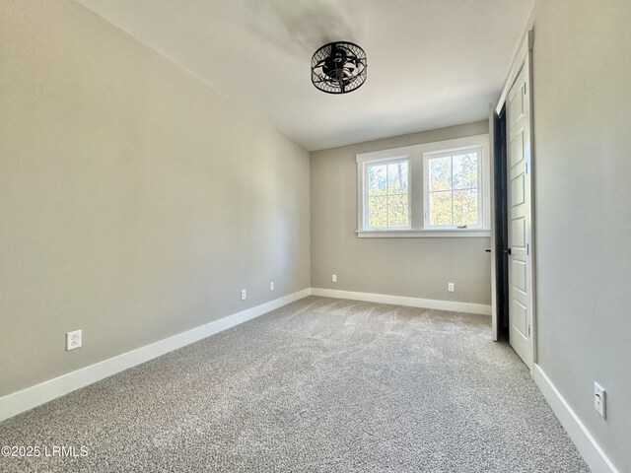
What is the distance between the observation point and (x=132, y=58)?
2.14 m

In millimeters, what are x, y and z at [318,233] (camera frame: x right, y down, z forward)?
(58, -58, 4723)

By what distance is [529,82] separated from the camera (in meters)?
1.89

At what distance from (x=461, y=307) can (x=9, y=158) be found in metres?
4.41

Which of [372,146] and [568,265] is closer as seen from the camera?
[568,265]

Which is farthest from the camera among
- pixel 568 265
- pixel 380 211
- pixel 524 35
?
pixel 380 211

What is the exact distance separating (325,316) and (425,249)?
5.56 feet

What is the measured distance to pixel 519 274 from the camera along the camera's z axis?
2.24 metres

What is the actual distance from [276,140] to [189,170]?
1.61 metres

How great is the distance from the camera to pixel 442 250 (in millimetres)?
3812

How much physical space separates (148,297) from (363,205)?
315 cm

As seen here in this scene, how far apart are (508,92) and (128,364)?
3848 mm

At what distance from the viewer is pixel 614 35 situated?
1.02m

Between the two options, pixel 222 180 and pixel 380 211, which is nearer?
pixel 222 180

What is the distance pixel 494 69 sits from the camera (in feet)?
8.29

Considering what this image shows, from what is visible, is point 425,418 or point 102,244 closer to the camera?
point 425,418

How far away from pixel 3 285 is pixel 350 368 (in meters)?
2.16

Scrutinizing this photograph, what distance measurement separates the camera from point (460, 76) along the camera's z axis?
264 cm

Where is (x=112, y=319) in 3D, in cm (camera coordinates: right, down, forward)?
(-146, 60, 200)

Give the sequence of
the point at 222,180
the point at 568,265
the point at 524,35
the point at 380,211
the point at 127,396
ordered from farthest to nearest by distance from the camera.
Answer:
1. the point at 380,211
2. the point at 222,180
3. the point at 524,35
4. the point at 127,396
5. the point at 568,265

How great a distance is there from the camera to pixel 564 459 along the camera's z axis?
1.20m

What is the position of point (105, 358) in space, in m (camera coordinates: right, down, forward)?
(-1.48, 0.85, 1.95)

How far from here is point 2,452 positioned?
1.25m
